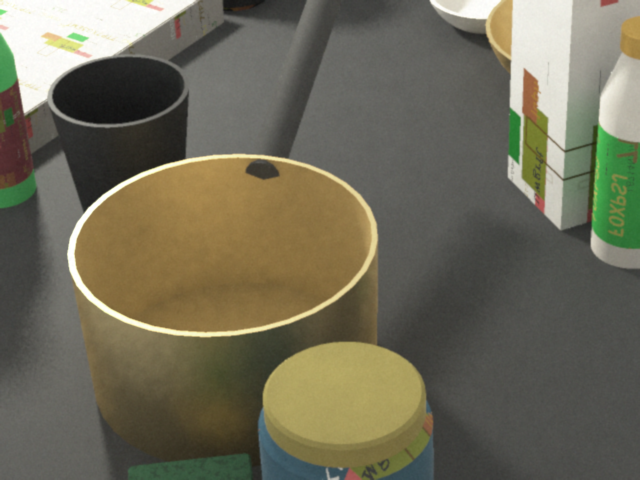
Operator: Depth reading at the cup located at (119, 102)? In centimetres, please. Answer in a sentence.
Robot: Its depth is about 108.1 centimeters.
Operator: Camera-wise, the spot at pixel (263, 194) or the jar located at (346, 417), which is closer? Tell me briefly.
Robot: Closer: the jar located at (346, 417)
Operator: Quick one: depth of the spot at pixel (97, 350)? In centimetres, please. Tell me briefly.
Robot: Around 89.2 centimeters.
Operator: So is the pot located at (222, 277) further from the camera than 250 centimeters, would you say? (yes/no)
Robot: no
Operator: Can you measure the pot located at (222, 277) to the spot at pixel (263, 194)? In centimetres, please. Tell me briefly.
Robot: About 6.7 centimeters, straight-line.
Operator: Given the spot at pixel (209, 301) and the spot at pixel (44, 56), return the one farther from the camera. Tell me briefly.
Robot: The spot at pixel (44, 56), I'd say.
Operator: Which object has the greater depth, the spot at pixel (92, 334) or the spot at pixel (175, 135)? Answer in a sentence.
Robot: My answer is the spot at pixel (175, 135).
